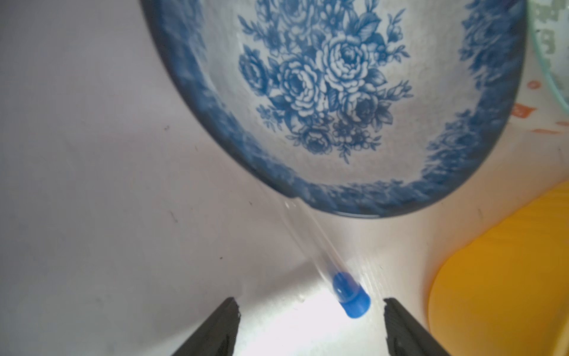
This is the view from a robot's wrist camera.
Question: Is the blue-patterned bowl seen at [354, 98] right of the gripper or left of it?
Answer: Right

Question: Say the depth of the blue-patterned bowl seen at [354, 98].
Answer: About 10.5 cm

